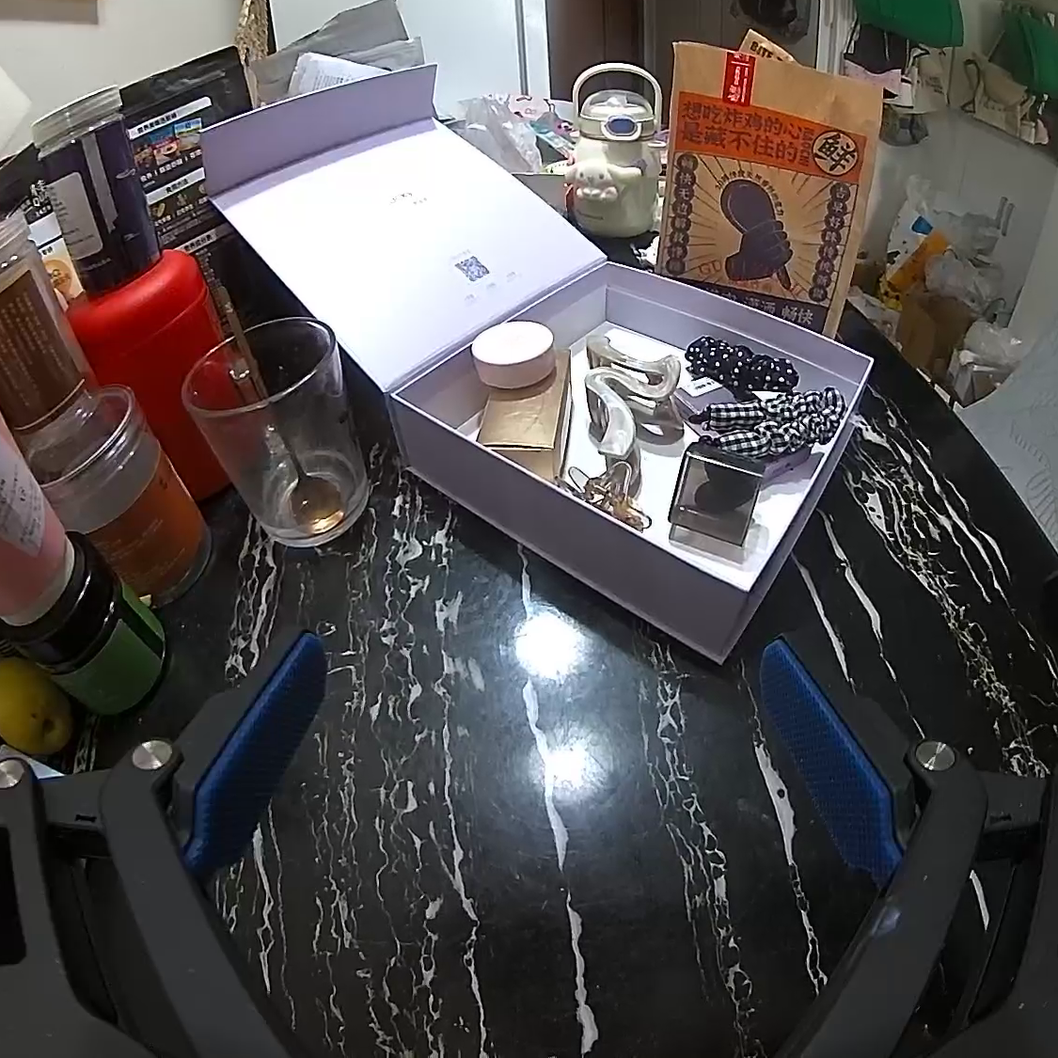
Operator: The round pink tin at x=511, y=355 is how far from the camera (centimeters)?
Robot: about 33.3 cm
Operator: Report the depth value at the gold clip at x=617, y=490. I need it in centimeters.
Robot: about 31.9 cm
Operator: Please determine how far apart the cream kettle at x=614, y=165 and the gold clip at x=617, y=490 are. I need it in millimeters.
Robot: about 387 mm
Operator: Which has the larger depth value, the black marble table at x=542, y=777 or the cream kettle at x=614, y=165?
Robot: the cream kettle
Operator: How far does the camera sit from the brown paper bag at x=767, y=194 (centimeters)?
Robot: about 35.8 cm
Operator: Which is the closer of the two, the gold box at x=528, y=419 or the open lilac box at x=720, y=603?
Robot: the open lilac box
